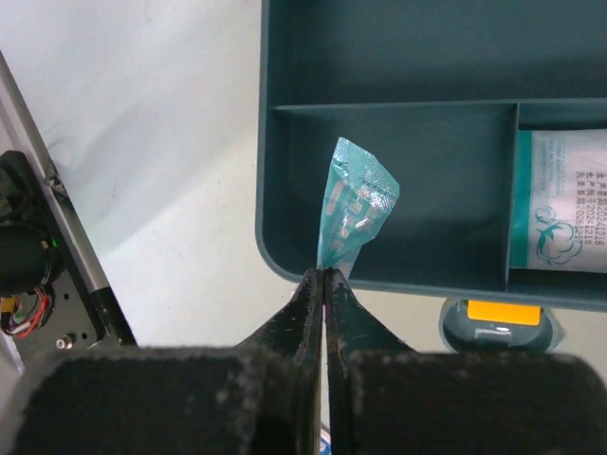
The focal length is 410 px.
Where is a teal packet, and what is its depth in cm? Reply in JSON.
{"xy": [360, 196], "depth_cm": 12.9}
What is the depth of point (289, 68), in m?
0.197
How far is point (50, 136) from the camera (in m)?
0.377
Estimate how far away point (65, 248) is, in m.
0.374
